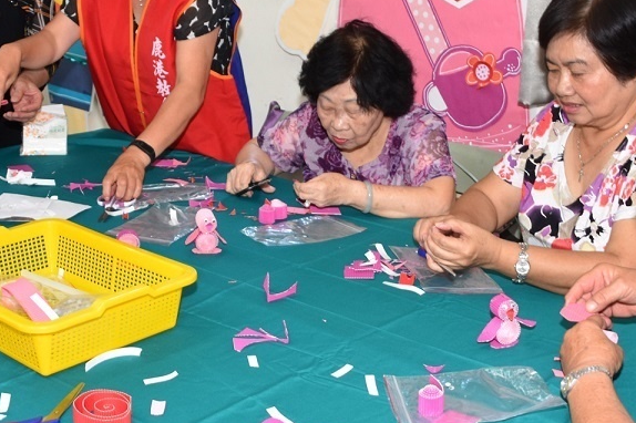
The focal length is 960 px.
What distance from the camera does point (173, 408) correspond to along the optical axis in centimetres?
140

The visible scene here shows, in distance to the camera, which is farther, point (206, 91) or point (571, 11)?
point (206, 91)

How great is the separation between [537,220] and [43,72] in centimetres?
167

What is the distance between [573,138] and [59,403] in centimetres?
138

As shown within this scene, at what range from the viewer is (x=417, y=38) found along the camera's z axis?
11.6 ft

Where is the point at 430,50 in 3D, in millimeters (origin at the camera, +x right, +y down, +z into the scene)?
(401, -581, 3506)

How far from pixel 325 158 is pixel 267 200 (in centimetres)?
27

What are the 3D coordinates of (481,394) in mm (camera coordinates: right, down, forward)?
(245, 278, 1484)

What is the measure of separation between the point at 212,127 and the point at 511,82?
3.48 ft

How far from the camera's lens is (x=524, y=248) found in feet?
6.43

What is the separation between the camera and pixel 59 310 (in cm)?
165

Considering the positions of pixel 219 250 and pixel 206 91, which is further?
pixel 206 91

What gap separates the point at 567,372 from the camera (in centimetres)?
146

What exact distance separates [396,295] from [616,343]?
0.43 m

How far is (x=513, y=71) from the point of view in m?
3.29

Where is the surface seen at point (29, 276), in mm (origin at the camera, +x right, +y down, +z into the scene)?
(-557, 125, 1813)

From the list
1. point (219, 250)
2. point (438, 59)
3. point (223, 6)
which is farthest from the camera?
point (438, 59)

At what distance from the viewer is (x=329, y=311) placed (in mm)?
1772

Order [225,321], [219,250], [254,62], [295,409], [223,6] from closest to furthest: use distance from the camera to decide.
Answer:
1. [295,409]
2. [225,321]
3. [219,250]
4. [223,6]
5. [254,62]

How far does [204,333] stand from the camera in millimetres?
1650

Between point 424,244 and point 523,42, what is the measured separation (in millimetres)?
1406

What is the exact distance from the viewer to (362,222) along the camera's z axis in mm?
2313

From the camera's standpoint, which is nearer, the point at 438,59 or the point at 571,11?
the point at 571,11
